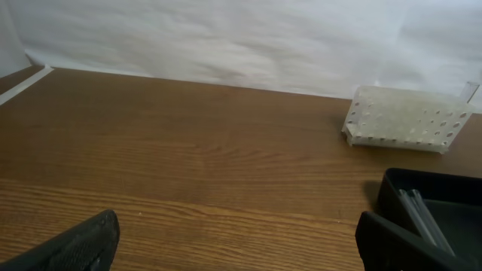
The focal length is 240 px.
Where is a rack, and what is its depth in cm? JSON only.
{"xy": [407, 120], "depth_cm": 42.7}
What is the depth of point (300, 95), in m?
0.60
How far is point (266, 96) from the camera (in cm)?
57.9
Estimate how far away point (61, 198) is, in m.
0.29
